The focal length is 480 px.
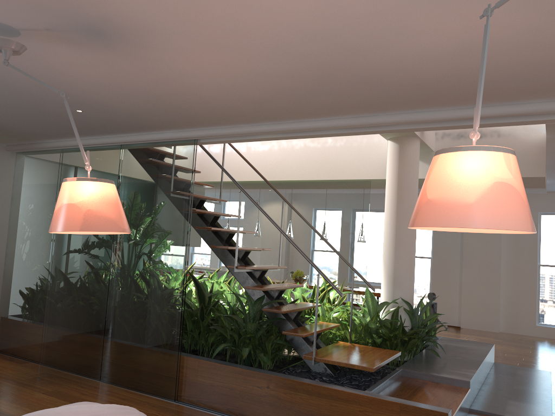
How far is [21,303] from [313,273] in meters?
3.44

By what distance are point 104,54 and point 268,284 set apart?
103 inches

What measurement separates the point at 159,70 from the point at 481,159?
201 cm

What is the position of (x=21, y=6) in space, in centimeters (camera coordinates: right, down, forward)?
(-111, -87, 208)

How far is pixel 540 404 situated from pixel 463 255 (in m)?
5.64

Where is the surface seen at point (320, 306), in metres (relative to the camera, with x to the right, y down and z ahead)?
(0.45, 1.04, 5.04)

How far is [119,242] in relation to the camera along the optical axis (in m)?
4.61

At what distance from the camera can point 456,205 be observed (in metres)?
1.31

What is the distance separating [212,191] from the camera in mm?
7226

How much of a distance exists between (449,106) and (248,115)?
1425 millimetres

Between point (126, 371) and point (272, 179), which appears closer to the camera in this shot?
point (126, 371)

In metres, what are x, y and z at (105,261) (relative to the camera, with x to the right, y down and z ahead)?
(-1.67, 0.52, 4.67)

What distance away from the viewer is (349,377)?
154 inches

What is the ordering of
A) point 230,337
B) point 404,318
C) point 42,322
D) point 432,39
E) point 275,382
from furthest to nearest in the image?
point 42,322
point 404,318
point 230,337
point 275,382
point 432,39

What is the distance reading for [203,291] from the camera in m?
4.73

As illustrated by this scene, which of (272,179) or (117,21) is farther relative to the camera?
(272,179)

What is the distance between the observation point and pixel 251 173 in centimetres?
673

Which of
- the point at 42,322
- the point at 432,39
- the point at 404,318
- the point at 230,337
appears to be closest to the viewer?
the point at 432,39

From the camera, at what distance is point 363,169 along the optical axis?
5930 millimetres

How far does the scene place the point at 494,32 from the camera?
2038mm

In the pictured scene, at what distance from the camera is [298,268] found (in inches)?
252

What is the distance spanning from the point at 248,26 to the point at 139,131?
100 inches

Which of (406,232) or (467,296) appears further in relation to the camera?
(467,296)
